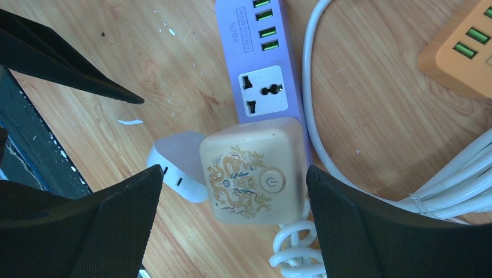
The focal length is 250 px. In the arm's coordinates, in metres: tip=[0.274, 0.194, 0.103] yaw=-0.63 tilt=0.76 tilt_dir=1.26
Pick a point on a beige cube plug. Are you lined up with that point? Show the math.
Beige cube plug: at (252, 153)
Where the gripper would land, going straight down: (233, 170)
Error right in the image ≈ 0.013 m
Error up in the image ≈ 0.012 m
Image right, in the arm's axes = (cos(yaw), sin(yaw)) = (cos(-0.63), sin(-0.63)) = (0.808, -0.589)
Image up, in the arm's axes = (-sin(yaw), cos(yaw)) = (0.589, 0.808)
Move = error right * image right + error up * image up = 0.013 * (0.808, -0.589) + 0.012 * (0.589, 0.808) = (0.018, 0.002) m
New position = tip + move = (0.274, 0.194) + (0.018, 0.002) = (0.292, 0.196) m
Distance to move = sqrt(0.018^2 + 0.002^2) = 0.018 m
Lined up (within 0.02 m)? 0.018 < 0.02, so yes
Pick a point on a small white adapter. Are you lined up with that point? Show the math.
Small white adapter: at (174, 152)
Where the gripper would land, going straight down: (233, 170)
Error right in the image ≈ -0.049 m
Error up in the image ≈ 0.005 m
Image right, in the arm's axes = (cos(yaw), sin(yaw)) = (cos(-0.63), sin(-0.63)) = (0.808, -0.589)
Image up, in the arm's axes = (-sin(yaw), cos(yaw)) = (0.589, 0.808)
Move = error right * image right + error up * image up = -0.049 * (0.808, -0.589) + 0.005 * (0.589, 0.808) = (-0.037, 0.033) m
New position = tip + move = (0.274, 0.194) + (-0.037, 0.033) = (0.237, 0.227) m
Distance to move = sqrt((-0.037)^2 + 0.033^2) = 0.050 m
Lined up (within 0.02 m)? 0.050 >= 0.02, so no
